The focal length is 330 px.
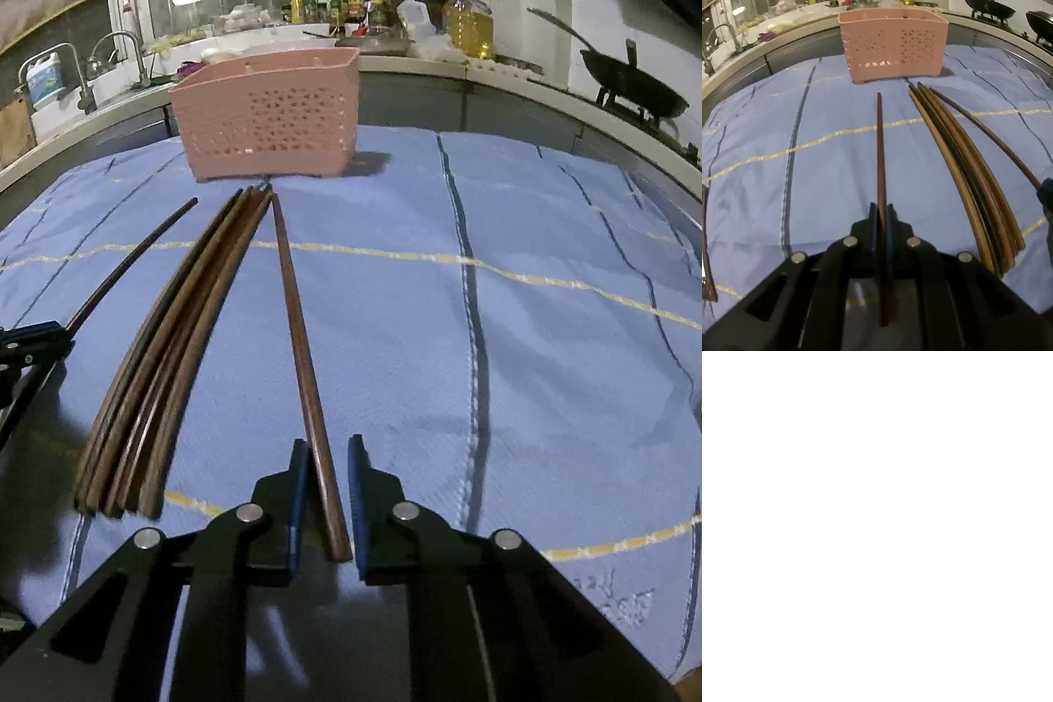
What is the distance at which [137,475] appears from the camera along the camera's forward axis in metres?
0.114

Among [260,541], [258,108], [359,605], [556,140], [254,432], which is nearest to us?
[260,541]

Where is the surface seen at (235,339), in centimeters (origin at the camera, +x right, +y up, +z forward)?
(-5.7, 0.6, 15.8)

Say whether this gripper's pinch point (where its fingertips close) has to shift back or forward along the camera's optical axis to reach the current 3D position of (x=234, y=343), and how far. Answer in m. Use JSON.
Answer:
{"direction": "forward", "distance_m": 0.029}

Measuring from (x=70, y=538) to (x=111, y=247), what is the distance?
0.223 meters

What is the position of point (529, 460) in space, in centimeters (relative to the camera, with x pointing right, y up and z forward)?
(7.6, -4.4, 11.9)

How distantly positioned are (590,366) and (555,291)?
0.055 meters

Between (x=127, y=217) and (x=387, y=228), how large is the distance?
0.237 metres

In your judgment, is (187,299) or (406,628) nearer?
(406,628)

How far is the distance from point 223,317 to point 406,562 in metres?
0.146

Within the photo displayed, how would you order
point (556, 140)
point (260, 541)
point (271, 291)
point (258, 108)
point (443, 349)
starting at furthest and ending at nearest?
point (556, 140) > point (258, 108) > point (271, 291) > point (443, 349) > point (260, 541)

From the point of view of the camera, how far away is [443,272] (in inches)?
7.22

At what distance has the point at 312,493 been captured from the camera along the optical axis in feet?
0.371

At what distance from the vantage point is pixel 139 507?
0.107 metres

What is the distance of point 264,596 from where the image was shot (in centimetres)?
9.1

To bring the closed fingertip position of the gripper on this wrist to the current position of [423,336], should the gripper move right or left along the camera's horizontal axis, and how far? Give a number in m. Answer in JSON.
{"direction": "right", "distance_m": 0.043}

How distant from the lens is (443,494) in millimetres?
114

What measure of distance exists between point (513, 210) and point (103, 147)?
0.797 m

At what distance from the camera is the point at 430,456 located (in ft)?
0.404

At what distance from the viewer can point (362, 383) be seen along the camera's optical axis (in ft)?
0.469

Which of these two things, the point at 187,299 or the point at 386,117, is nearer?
the point at 187,299

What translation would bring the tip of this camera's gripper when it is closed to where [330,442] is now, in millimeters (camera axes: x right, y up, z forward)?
(0, 7, 1)

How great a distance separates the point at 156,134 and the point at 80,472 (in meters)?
0.739

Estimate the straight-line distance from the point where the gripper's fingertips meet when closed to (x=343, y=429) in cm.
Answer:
1.4

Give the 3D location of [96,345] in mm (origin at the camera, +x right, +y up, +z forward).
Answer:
(-151, 6, 156)

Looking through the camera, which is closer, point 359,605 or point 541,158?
point 359,605

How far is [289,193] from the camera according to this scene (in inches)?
9.64
